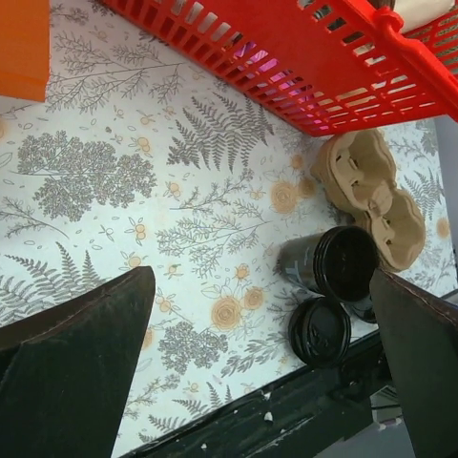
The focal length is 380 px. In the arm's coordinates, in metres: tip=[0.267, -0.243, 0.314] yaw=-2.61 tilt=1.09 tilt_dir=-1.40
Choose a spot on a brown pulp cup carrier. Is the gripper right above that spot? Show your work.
Brown pulp cup carrier: at (355, 167)
Going straight down, the gripper lands at: (108, 272)
Offset right in the picture ≈ 0.317 m
Offset up in the picture ≈ 0.151 m
Picture right, in the arm's axes = (cos(yaw), sin(yaw)) = (cos(-2.61), sin(-2.61)) = (-0.862, -0.507)
Picture up, in the arm's axes = (-sin(yaw), cos(yaw)) = (0.507, -0.862)
Move = offset right × picture right + offset up × picture up = 0.317 × (-0.862, -0.507) + 0.151 × (0.507, -0.862) = (-0.197, -0.291) m
New position = tip + move = (0.267, -0.243) + (-0.197, -0.291) = (0.070, -0.534) m
Distance to move = √((-0.197)² + (-0.291)²) = 0.351 m
Lined up (within 0.02 m)? 0.351 ≥ 0.02, so no
